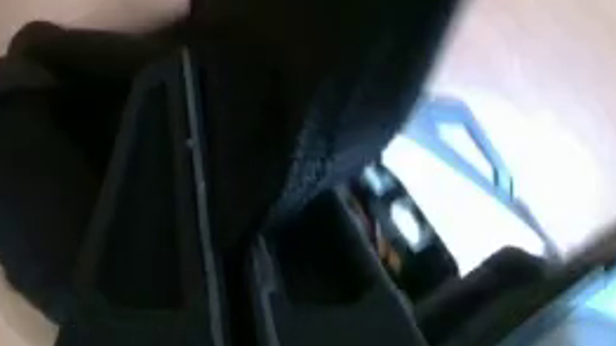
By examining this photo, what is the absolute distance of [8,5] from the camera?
1.153 metres

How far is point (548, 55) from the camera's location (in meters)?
1.403

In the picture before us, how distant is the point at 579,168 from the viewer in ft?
4.736

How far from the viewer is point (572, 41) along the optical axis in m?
1.413

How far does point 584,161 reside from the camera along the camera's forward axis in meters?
1.445
